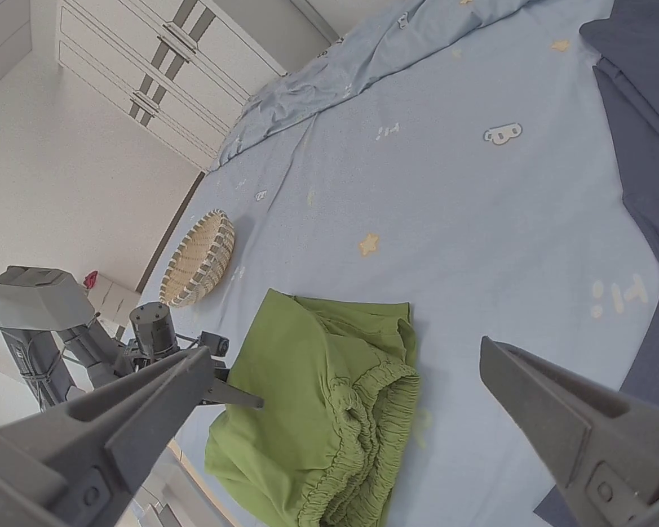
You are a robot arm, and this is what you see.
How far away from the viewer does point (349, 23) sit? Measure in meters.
1.364 meters.

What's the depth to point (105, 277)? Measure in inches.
111.2 inches.

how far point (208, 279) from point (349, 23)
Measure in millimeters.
1667 millimeters.

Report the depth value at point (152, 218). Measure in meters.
3.078 meters.

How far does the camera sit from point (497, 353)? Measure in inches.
3.3 inches.

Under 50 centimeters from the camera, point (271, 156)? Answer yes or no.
No.

